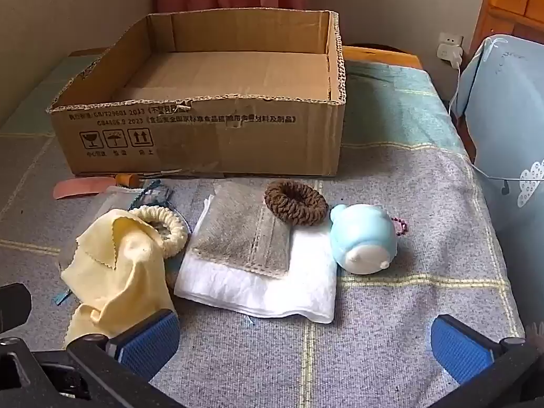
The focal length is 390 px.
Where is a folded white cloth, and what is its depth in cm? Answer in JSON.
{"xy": [267, 289], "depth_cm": 25.7}
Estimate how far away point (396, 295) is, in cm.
26.7
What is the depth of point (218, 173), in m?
0.331
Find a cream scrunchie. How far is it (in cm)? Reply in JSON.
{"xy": [168, 222], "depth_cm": 26.0}
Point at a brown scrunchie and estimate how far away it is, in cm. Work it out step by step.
Position in the image: (294, 202)
Edges: (264, 200), (328, 207)
Span in pixels = sqrt((328 - 264)^2 + (207 - 200)^2) = 64 px
Actual span: about 4.8 cm
Distance from the camera = focal length * actual span / span in pixels = 390 * 4.8 / 64 = 29.2 cm
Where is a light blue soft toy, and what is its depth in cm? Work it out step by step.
Position in the image: (363, 240)
Edges: (363, 204), (363, 274)
Span in pixels = 274 - 204 = 70 px
Actual span: about 4.8 cm
Distance from the camera = focal length * actual span / span in pixels = 390 * 4.8 / 70 = 26.7 cm
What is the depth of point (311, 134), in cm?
29.9
